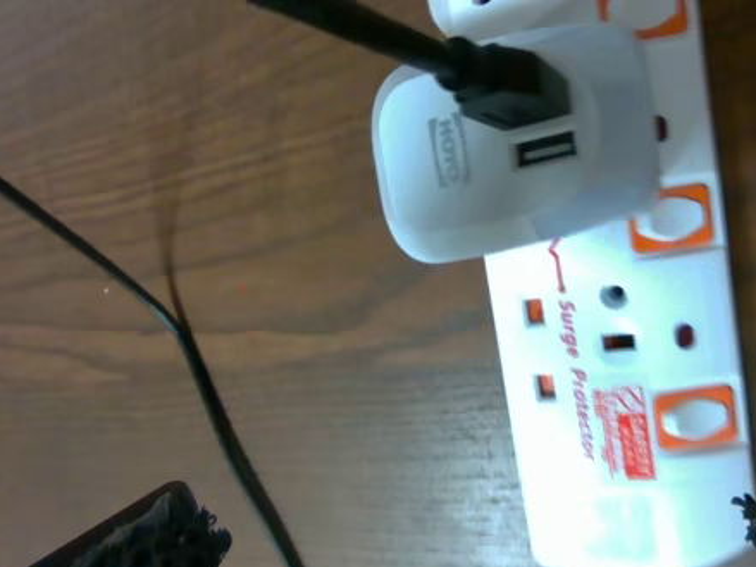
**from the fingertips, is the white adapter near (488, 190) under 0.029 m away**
No

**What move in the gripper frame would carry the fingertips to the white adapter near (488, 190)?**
Right: 0.006 m, up: 0.042 m, forward: 0.055 m

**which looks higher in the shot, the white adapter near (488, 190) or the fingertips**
The white adapter near (488, 190)

